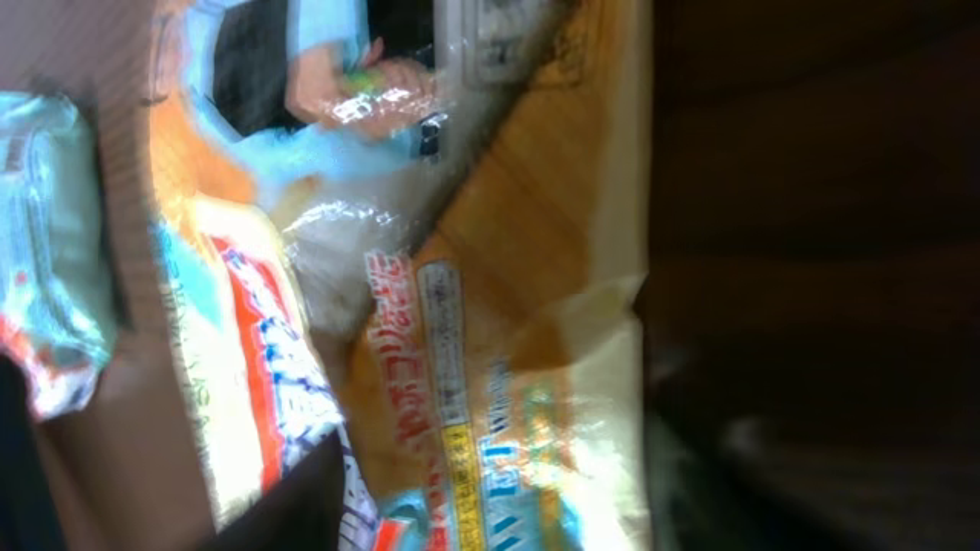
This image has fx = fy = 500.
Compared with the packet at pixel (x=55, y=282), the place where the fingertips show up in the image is lower.
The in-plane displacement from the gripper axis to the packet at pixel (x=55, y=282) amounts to 0.196m to the left and 0.025m down.
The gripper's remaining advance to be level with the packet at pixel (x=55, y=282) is 0.128m.
